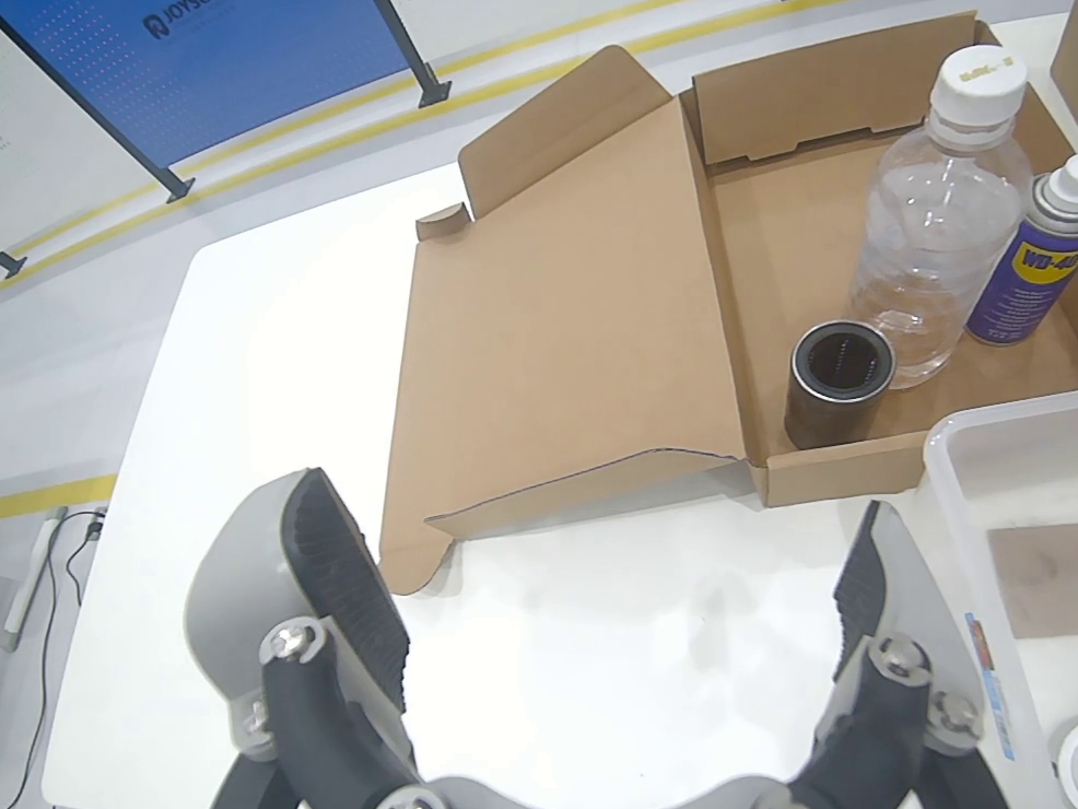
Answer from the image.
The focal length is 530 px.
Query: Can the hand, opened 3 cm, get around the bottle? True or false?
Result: false
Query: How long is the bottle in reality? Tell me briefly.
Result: From one end to the other, the bottle is roughly 12.6 cm.
